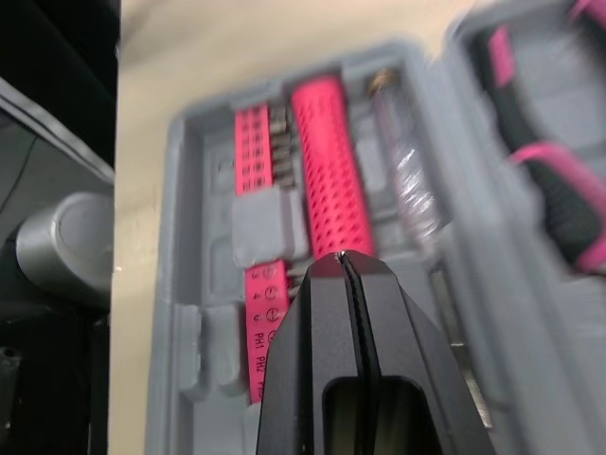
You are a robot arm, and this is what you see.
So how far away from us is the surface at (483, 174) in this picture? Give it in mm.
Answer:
126
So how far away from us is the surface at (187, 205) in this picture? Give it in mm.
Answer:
163
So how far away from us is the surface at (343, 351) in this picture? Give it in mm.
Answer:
62
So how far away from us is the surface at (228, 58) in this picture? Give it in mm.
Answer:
224
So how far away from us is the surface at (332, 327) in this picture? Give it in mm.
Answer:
66
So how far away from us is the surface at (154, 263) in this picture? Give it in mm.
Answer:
178
